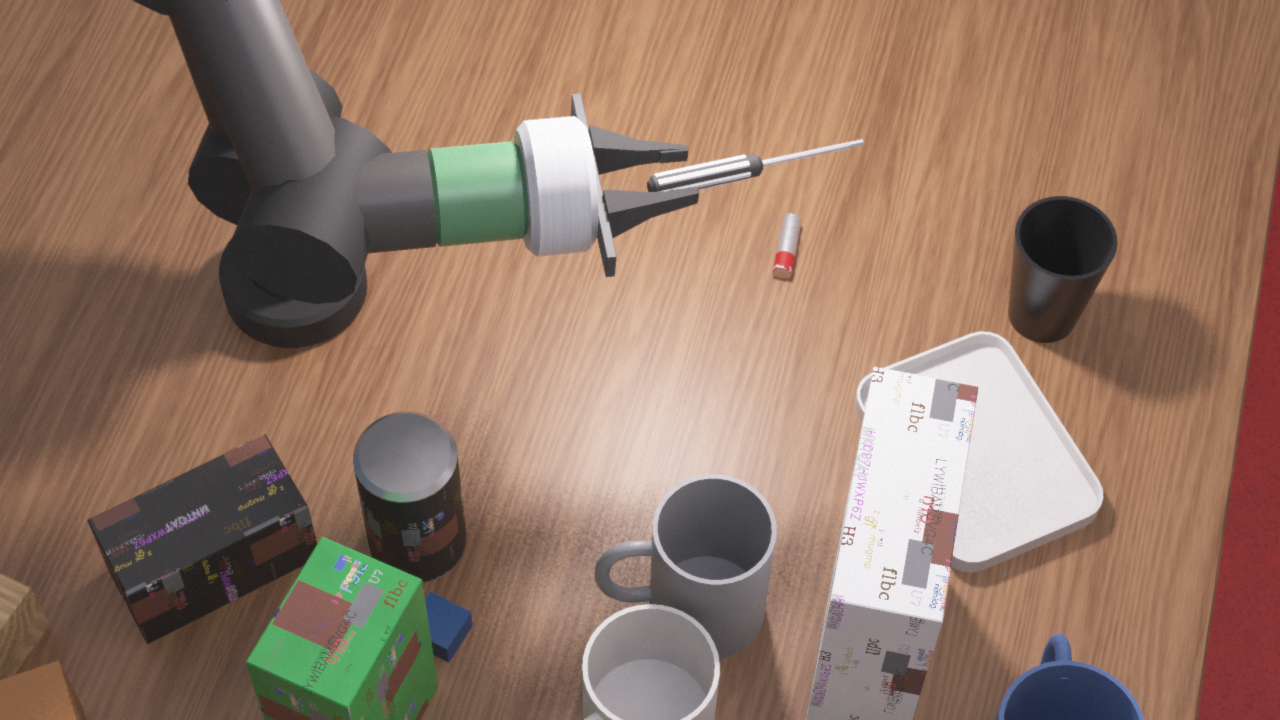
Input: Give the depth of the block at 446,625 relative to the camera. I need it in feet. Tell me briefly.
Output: 4.7 ft.
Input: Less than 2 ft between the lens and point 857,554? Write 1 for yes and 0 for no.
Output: 0
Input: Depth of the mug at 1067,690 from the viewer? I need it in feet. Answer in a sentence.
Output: It's about 4.4 ft away.
